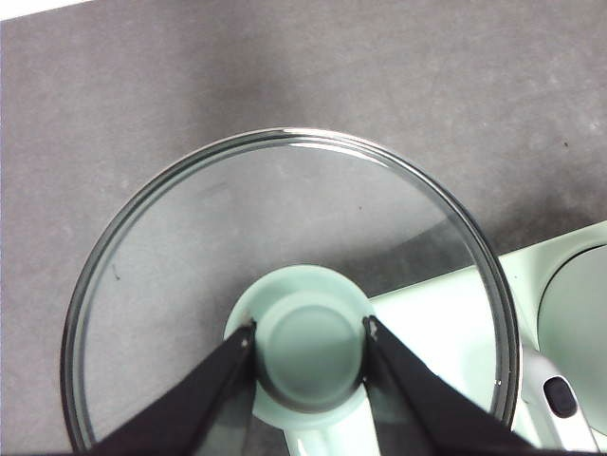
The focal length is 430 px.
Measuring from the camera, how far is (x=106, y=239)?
0.486 ft

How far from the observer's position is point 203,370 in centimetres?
9.2

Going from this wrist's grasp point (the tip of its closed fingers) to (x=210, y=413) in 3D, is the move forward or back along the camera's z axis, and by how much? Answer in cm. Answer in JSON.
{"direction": "back", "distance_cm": 4.4}

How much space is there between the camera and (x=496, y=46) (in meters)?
0.465

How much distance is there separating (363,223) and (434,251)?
0.072 meters

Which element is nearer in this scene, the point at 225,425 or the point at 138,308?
the point at 225,425

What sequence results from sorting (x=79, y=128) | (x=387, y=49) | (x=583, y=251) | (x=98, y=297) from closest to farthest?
(x=98, y=297) → (x=583, y=251) → (x=79, y=128) → (x=387, y=49)

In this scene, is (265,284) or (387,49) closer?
(265,284)

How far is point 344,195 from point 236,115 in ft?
0.438

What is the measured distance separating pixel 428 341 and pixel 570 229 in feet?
0.731

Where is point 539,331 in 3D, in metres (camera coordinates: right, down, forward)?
(0.179, 0.080, 0.340)

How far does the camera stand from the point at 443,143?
435 mm

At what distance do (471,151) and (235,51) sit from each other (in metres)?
0.261

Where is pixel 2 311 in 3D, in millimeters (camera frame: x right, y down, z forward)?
(-266, 71, 372)

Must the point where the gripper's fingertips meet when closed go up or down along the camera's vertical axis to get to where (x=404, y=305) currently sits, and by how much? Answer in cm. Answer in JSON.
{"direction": "down", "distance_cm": 2.6}

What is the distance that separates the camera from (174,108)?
42.5cm

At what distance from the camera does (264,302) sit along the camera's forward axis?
0.117 metres

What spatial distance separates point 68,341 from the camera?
14.3cm

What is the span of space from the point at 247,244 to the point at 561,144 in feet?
1.094

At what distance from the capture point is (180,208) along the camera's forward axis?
403mm

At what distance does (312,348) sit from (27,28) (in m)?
0.493

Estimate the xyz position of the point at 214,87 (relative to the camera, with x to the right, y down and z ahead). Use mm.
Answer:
(-96, -141, 433)

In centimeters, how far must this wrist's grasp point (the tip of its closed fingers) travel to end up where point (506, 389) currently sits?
7.9

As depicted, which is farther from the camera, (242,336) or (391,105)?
(391,105)

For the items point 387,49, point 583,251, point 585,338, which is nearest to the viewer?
point 585,338

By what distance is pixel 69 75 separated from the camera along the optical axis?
426 mm

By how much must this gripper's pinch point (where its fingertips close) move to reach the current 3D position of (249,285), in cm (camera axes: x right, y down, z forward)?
(-5.6, 2.2, 26.9)
